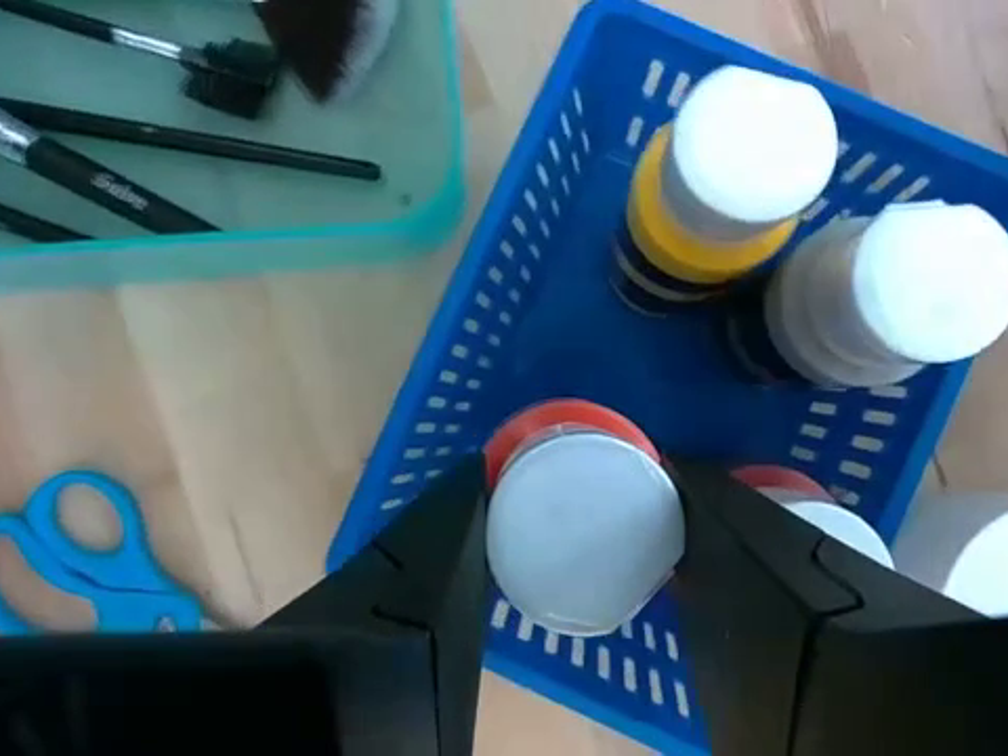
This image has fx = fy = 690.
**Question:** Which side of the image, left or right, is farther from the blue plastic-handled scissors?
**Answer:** Right.

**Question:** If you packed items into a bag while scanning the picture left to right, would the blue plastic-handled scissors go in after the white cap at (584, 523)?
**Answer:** No.

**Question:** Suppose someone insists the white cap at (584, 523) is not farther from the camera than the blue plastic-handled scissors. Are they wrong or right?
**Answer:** Right.

